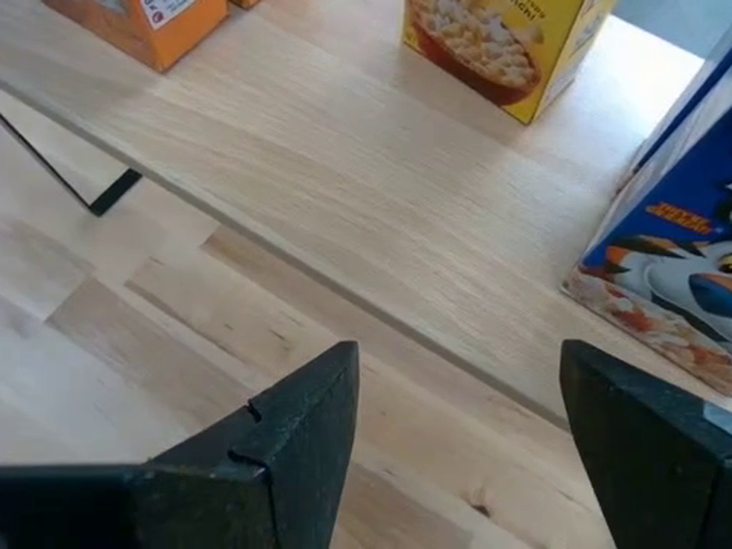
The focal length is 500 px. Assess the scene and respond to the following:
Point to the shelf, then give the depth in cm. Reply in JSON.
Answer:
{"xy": [378, 168], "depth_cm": 19.8}

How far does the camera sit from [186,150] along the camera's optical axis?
200 mm

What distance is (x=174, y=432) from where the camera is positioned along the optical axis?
300mm

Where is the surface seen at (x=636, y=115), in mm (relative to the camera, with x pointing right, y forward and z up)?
(122, 210, 72)

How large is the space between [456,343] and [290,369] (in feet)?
0.55

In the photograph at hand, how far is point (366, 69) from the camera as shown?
0.716 ft

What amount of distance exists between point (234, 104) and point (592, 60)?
0.16 metres

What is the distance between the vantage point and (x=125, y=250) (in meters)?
0.35

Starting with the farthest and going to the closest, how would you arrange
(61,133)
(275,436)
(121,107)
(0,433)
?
(61,133) → (0,433) → (121,107) → (275,436)

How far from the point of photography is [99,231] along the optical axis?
0.35 meters

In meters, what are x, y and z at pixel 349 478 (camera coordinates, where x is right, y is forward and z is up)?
(-0.009, 0.290, -0.119)

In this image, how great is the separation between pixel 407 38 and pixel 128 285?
0.772ft

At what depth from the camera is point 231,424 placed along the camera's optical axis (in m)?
0.07

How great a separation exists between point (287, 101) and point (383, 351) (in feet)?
0.56

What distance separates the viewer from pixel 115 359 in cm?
31.7

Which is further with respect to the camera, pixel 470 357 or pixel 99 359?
pixel 99 359

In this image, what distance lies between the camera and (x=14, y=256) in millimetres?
343

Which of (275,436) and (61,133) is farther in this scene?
(61,133)
